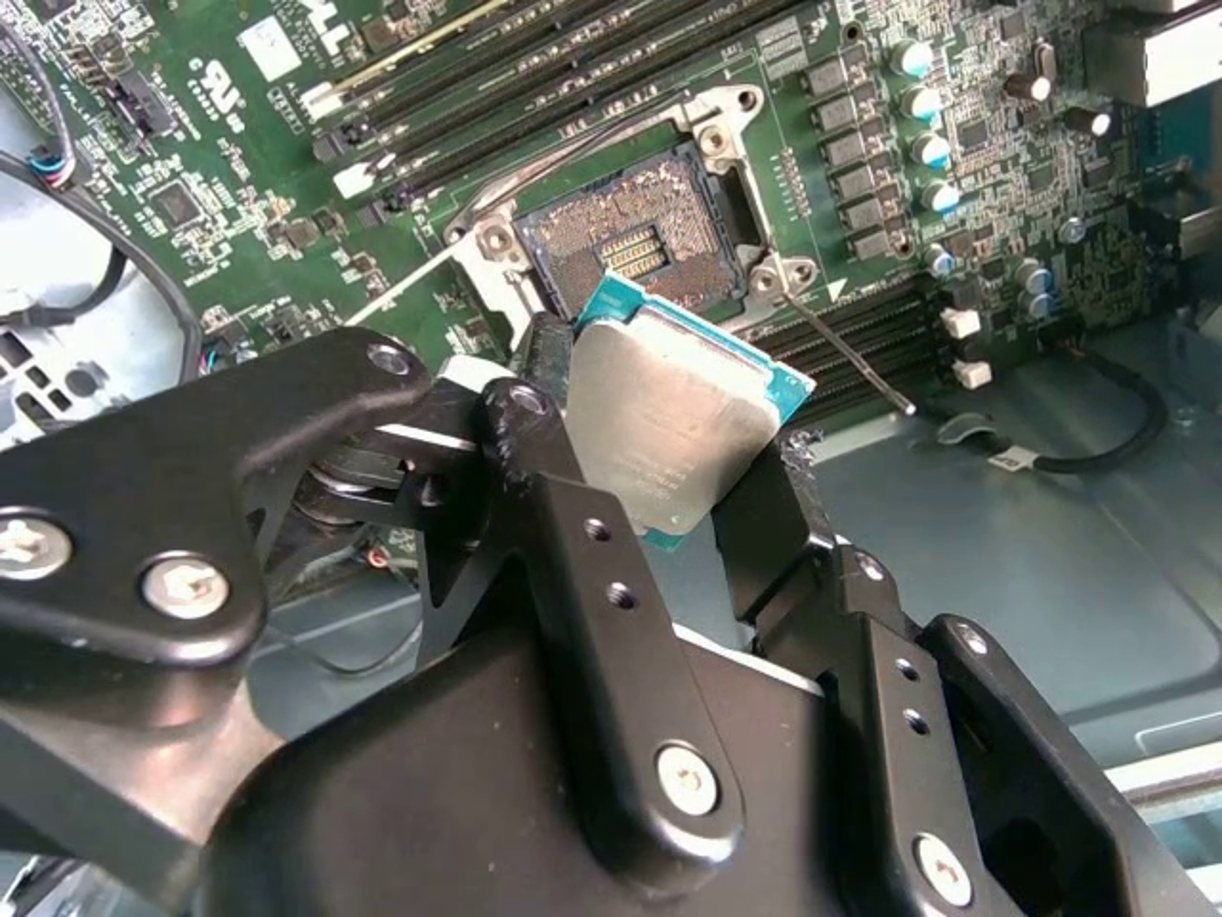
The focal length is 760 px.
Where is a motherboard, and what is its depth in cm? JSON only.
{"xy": [909, 170], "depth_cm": 22.5}
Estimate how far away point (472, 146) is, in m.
0.218
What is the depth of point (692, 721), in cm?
6.8
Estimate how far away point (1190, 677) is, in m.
0.166
